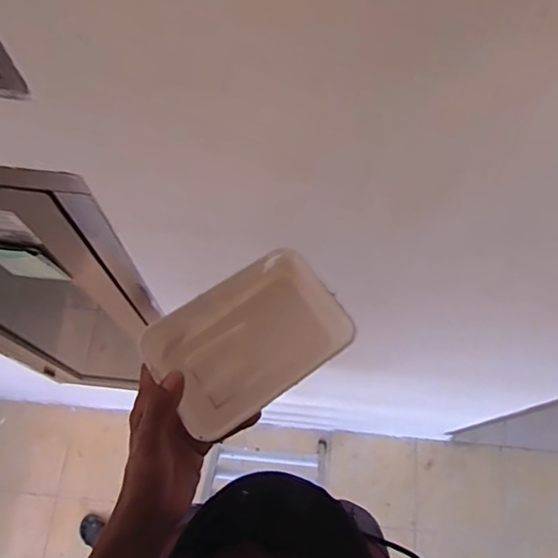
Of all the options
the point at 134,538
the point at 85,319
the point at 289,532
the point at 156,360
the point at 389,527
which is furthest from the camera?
the point at 389,527

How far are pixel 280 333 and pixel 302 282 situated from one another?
5.2 cm

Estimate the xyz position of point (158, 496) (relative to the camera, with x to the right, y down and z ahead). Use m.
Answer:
(-0.098, 0.176, 0.439)

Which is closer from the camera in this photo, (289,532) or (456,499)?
(289,532)

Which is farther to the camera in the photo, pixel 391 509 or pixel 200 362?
pixel 391 509

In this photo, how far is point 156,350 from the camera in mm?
488

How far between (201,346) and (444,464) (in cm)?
225.8

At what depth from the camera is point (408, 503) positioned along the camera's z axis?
2412mm

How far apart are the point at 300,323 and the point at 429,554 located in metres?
2.280

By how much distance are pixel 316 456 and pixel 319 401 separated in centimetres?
72.8

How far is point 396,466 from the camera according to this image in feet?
7.977

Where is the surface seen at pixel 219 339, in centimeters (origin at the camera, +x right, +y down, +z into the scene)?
(-5.7, 5.8, 51.7)

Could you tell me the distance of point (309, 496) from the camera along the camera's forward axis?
0.587m

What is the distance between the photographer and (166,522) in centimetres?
44.2

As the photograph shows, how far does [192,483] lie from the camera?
0.478 metres

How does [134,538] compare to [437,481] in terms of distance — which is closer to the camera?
[134,538]

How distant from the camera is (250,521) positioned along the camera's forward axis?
58.4cm

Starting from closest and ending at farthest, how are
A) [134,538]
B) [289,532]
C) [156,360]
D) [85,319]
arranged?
[134,538]
[156,360]
[289,532]
[85,319]

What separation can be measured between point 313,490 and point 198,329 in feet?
0.747

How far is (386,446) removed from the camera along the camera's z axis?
2.429m

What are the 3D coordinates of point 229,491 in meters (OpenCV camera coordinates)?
(-0.054, 0.231, 0.589)

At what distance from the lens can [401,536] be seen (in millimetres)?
2359

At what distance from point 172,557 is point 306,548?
13.8cm
